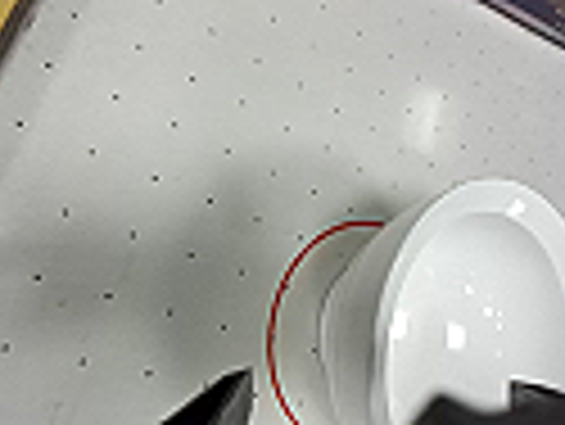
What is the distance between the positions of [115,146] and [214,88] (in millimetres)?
53

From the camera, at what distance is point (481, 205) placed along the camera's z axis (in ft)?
0.546

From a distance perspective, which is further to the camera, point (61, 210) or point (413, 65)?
point (413, 65)

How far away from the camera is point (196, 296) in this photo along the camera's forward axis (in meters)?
0.182

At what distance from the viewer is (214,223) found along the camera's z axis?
7.44 inches

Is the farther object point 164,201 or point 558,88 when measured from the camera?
point 558,88

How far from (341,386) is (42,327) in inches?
4.41

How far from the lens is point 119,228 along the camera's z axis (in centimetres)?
17.1

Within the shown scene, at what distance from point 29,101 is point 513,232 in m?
0.213

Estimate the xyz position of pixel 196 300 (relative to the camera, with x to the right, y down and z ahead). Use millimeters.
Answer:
(-37, 39, 182)

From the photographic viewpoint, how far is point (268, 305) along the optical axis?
198 millimetres

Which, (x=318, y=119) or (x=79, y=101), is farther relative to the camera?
(x=318, y=119)

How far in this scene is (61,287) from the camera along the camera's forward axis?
16.0 cm

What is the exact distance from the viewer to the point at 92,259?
16.5 cm

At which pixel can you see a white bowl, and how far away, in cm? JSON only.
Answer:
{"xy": [472, 309], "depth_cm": 21.8}

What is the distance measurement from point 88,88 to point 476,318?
8.62 inches

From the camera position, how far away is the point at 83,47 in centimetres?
17.1

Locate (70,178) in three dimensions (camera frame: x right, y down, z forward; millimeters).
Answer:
(-82, -13, 165)
